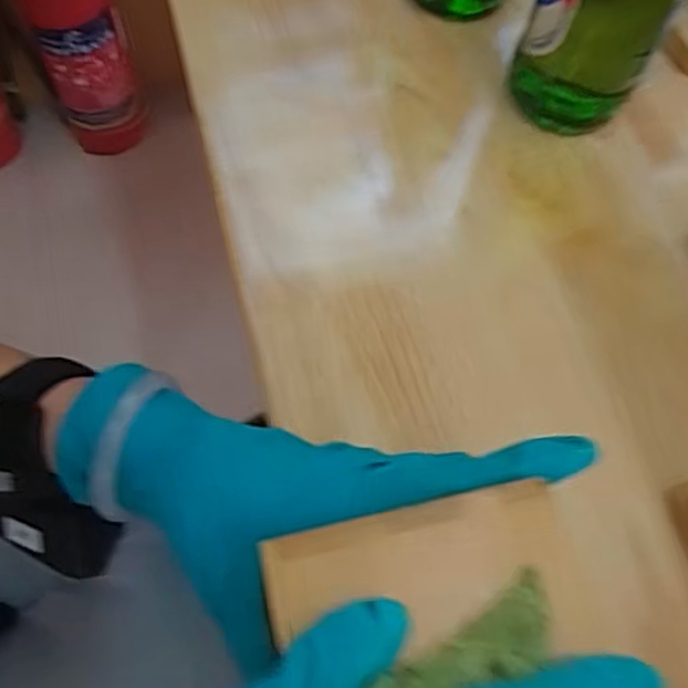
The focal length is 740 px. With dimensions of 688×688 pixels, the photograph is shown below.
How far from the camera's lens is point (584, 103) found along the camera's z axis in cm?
40.1

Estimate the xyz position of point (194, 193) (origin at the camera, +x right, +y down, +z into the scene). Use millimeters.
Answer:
(-262, -265, 1267)

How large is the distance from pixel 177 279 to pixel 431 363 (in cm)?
106.8

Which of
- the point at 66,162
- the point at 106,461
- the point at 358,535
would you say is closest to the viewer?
the point at 358,535

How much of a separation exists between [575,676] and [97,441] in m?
0.20

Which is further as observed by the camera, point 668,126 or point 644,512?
point 668,126

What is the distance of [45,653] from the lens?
16.65 inches

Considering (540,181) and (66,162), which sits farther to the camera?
(66,162)

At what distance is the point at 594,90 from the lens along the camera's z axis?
39.4 cm

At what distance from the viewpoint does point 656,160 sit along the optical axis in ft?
1.38

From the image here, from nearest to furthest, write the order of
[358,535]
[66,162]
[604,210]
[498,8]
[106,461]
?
[358,535] → [106,461] → [604,210] → [498,8] → [66,162]

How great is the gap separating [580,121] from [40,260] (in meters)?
1.16

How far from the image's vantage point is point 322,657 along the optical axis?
0.18m

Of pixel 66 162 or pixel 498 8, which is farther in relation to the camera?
pixel 66 162

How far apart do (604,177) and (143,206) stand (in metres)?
1.03

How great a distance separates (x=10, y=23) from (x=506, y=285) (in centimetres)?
91.4

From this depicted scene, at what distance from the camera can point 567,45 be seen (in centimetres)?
38.4

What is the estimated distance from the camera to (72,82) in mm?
1057

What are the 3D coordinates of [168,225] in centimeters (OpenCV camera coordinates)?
(-31.6, -21.6, 131.1)

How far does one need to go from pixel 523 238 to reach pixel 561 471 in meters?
0.18

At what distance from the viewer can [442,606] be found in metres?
0.21

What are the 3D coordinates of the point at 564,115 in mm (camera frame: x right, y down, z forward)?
(122, -127, 408)

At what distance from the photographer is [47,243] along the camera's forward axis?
1.33 m
